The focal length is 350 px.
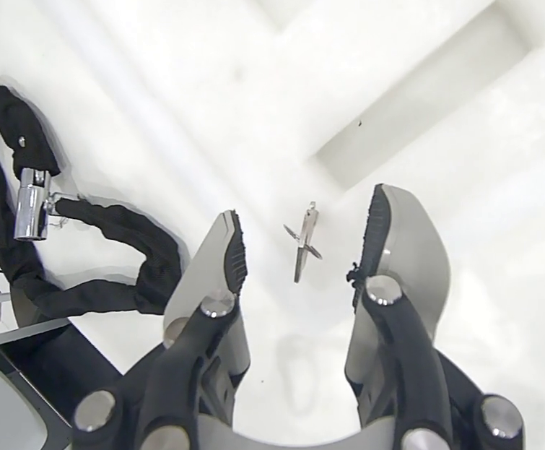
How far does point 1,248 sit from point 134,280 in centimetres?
12.2

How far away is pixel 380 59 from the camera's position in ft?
0.432

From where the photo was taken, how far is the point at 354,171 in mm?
152

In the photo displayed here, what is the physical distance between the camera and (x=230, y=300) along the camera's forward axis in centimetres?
8.9

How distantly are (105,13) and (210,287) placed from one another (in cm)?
15.8

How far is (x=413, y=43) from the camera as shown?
4.92 inches

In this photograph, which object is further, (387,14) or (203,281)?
(387,14)

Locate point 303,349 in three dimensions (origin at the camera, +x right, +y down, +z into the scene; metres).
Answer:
(0.020, 0.087, 0.240)

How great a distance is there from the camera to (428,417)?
0.204 ft

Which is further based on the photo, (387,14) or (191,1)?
(191,1)

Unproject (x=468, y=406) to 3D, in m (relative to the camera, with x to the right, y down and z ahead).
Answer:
(0.040, 0.038, 0.066)

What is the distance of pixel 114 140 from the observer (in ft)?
0.794

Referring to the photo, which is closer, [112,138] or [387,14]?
[387,14]

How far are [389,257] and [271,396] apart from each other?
0.223 m

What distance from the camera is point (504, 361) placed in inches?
7.24

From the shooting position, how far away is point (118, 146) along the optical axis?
0.796ft

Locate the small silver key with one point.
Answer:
[304, 243]

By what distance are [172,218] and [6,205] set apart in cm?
16.4
